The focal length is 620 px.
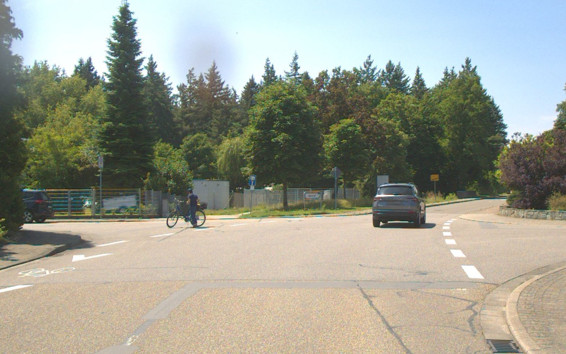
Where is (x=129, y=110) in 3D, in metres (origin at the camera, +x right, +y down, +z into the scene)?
(-10.32, -4.28, 42.44)

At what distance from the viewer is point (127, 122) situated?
41.9 meters

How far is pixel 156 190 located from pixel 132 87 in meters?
7.48

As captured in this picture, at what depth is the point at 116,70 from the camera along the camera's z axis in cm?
4240

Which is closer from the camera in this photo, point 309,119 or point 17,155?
point 17,155

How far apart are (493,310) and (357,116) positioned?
151 feet

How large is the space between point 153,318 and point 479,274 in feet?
19.5

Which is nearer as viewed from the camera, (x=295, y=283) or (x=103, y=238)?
(x=295, y=283)

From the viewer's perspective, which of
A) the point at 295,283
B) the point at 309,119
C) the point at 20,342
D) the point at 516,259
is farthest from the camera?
the point at 309,119

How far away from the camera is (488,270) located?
36.4 feet

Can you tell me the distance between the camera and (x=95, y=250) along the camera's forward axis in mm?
16370

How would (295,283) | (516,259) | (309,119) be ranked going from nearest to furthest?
(295,283), (516,259), (309,119)

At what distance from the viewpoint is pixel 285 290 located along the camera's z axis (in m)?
9.30

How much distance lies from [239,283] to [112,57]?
118 feet

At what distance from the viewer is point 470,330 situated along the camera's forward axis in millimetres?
6834

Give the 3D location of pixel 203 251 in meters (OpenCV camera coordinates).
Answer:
(-1.91, 1.71, 14.99)

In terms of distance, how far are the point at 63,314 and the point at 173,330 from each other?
195 cm

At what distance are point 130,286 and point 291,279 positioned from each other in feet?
8.52

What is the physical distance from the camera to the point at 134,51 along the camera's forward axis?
4255 centimetres

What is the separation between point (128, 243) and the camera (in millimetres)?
17898

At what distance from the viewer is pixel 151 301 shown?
8.46 meters

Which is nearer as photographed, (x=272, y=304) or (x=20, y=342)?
(x=20, y=342)

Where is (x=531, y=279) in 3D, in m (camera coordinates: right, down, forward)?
(4.19, 1.65, 10.22)
